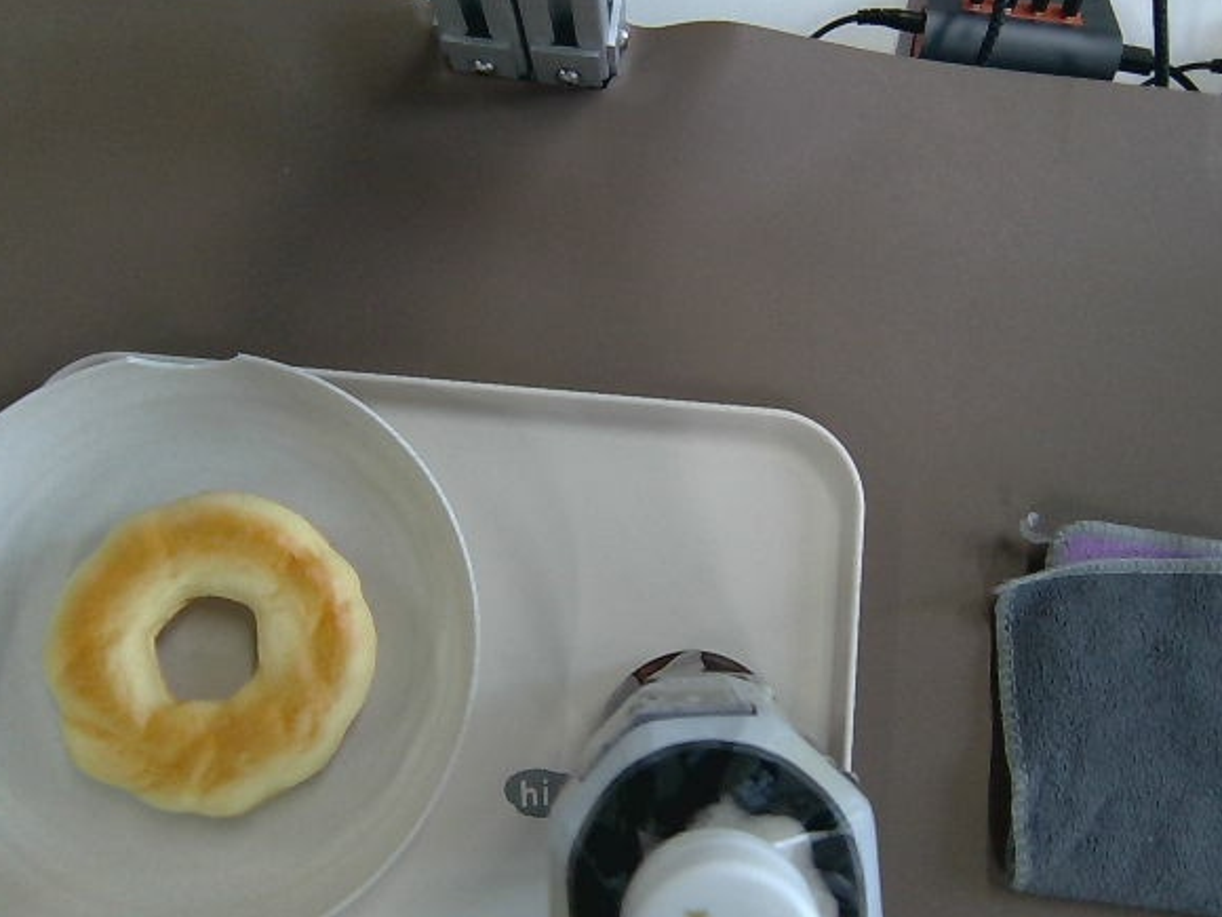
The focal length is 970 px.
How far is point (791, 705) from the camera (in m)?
0.345
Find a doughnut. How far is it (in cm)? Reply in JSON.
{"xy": [211, 757], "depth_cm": 31.3}
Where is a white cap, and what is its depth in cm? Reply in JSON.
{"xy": [713, 890], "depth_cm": 16.0}
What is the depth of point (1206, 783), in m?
0.334
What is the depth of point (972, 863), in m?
0.339
